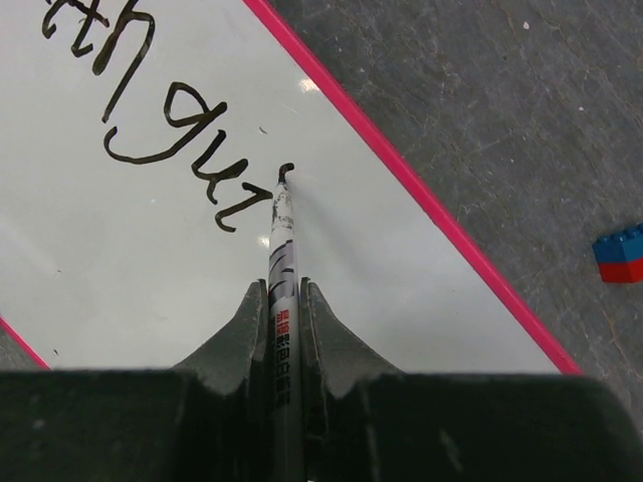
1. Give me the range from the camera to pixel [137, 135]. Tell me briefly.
The scene depth at pixel [137, 135] is 0.195 meters.
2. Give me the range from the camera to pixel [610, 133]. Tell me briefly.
The scene depth at pixel [610, 133] is 0.452 meters.
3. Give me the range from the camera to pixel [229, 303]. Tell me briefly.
The scene depth at pixel [229, 303] is 0.211 meters.
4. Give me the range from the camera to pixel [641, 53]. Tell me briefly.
The scene depth at pixel [641, 53] is 0.469 meters.
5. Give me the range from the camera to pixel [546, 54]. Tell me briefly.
The scene depth at pixel [546, 54] is 0.440 meters.
